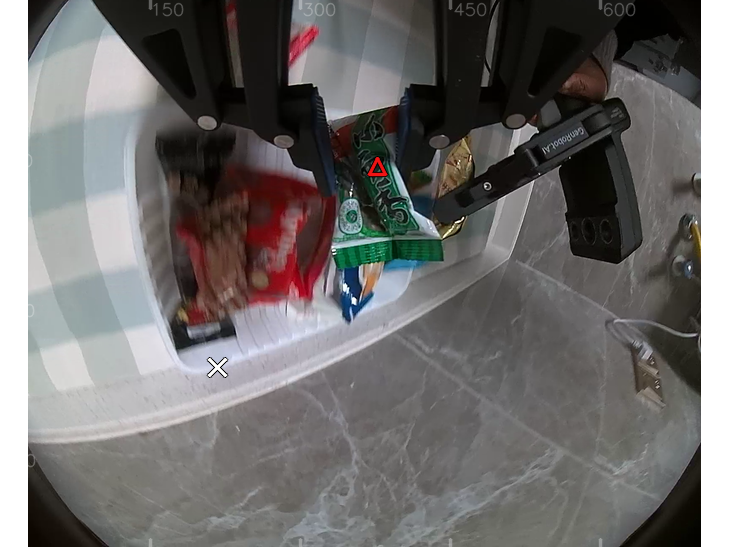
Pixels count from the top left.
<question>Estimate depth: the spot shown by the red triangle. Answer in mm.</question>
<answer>111</answer>
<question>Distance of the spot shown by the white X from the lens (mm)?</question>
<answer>181</answer>
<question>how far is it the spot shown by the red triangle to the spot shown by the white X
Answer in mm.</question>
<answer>202</answer>
